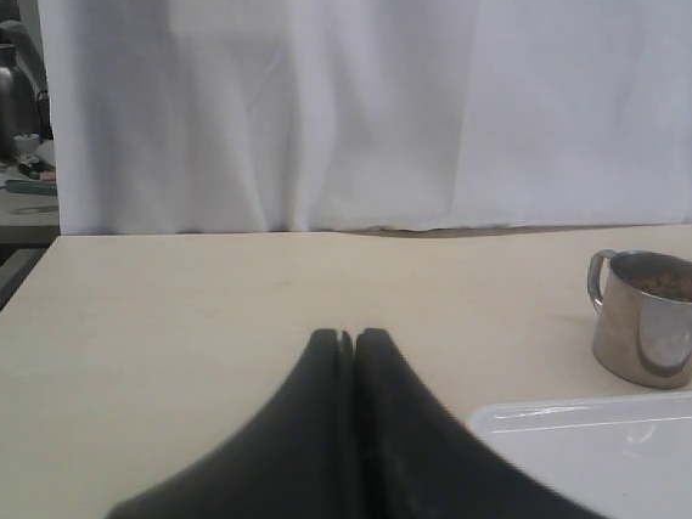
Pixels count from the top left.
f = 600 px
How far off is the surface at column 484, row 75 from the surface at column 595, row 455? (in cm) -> approx 39.3 centimetres
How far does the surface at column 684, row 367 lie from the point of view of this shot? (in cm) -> Around 45.6 centimetres.
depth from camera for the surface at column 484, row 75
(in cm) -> It's roughly 62.2 centimetres from the lens.
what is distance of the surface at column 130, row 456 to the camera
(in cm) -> The surface at column 130, row 456 sits about 39.1 centimetres away.
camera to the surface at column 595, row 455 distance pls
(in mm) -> That's 393 millimetres.
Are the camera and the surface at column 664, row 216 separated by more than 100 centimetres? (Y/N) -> N.
